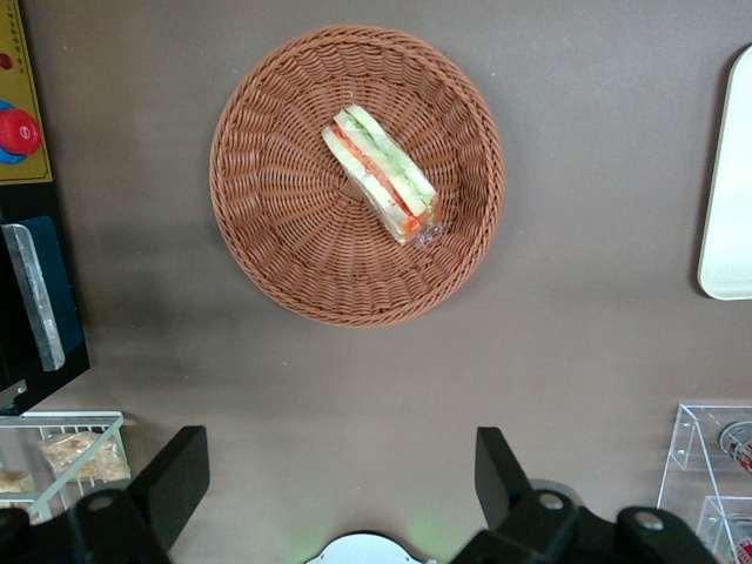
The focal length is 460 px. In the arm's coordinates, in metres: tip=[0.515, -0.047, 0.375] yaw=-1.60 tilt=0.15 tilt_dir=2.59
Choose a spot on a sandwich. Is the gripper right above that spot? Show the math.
Sandwich: at (401, 194)
Going straight down, the gripper lands at: (389, 241)
Gap right in the picture ~ 0.014 m
Gap up in the picture ~ 0.061 m
Picture right, in the arm's axes = (cos(yaw), sin(yaw)) = (cos(-1.60), sin(-1.60)) = (-0.029, -1.000)
Picture up, in the arm's axes = (-sin(yaw), cos(yaw)) = (1.000, -0.029)
Move = gap right * picture right + gap up * picture up = 0.014 * (-0.029, -1.000) + 0.061 * (1.000, -0.029) = (0.061, -0.016) m
New position = tip + move = (0.515, -0.047) + (0.061, -0.016) = (0.576, -0.063) m
Distance to move = sqrt(0.061**2 + (-0.016)**2) = 0.063 m
Lined up (within 0.02 m)? 0.063 >= 0.02, so no
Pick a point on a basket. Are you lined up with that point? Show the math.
Basket: at (301, 232)
Going straight down, the gripper lands at: (389, 241)
Gap right in the picture ~ -0.098 m
Gap up in the picture ~ 0.010 m
Picture right, in the arm's axes = (cos(yaw), sin(yaw)) = (cos(-1.60), sin(-1.60)) = (-0.029, -1.000)
Picture up, in the arm's axes = (-sin(yaw), cos(yaw)) = (1.000, -0.029)
Move = gap right * picture right + gap up * picture up = -0.098 * (-0.029, -1.000) + 0.010 * (1.000, -0.029) = (0.013, 0.098) m
New position = tip + move = (0.515, -0.047) + (0.013, 0.098) = (0.528, 0.051) m
Distance to move = sqrt(0.013**2 + 0.098**2) = 0.099 m
Lined up (within 0.02 m)? 0.099 >= 0.02, so no
